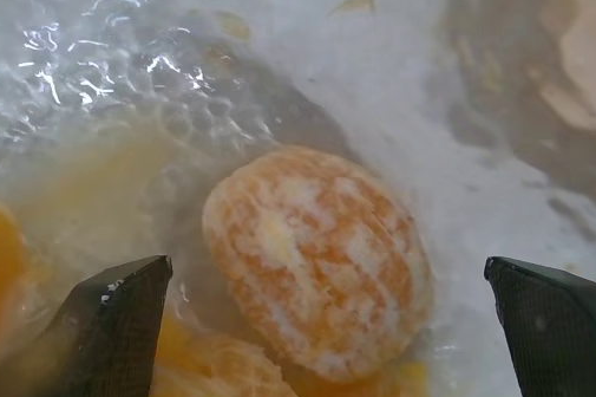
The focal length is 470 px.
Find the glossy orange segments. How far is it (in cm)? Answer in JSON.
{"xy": [316, 260], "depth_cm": 9.7}
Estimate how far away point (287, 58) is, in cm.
12.4
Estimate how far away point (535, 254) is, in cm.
12.5
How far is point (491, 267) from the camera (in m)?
0.10
